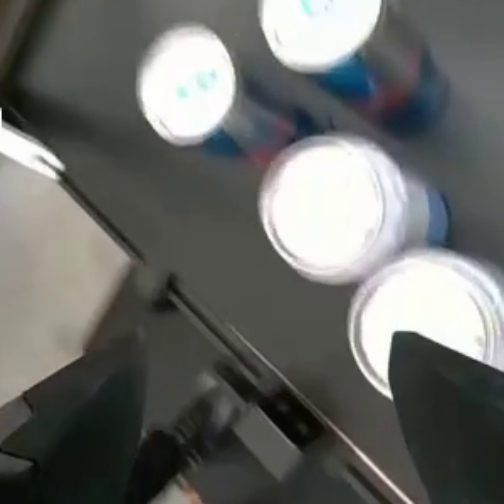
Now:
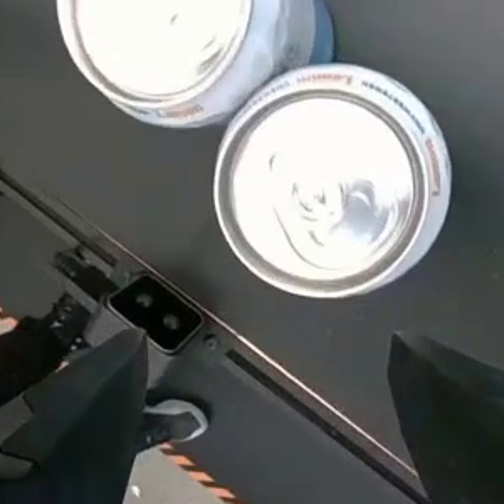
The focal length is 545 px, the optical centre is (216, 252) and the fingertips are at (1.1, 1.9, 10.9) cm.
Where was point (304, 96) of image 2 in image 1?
[414, 271]
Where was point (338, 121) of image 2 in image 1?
[434, 291]
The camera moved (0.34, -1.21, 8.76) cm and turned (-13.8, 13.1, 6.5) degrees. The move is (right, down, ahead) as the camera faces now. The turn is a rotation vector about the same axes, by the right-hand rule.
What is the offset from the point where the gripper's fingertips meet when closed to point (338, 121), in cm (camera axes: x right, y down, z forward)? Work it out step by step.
In image 1: (434, 291)
Lens distortion: small
Corrected for the turn = (434, 291) rotated by (13.8, -13.1, -6.5) degrees = (297, 143)
Parallax in x = 297 - 338 = -41 px
Pixels from centre = 297 - 216 = 81 px
Depth = (focal length * move right - pixels from centre * move ahead) / parallax = (545 * 0.34 - 81 * 8.76) / (-41) = (185.3 - 709.56) / (-41) = -524.26 / (-41) = 12.8 cm
Right of the camera = (x - centre x) * depth / focal length = (338 - 216) * 12.8 / 545 = 2.9 cm
Down from the camera = (y - centre y) * depth / focal length = (121 - 252) * 12.8 / 545 = -3.1 cm
Offset = (right, down, depth) - fingertips = (2.9, -3.1, 12.8) - (1.1, 1.9, 10.9) = (1.8, -5.0, 1.9) cm
Between the fingers? no
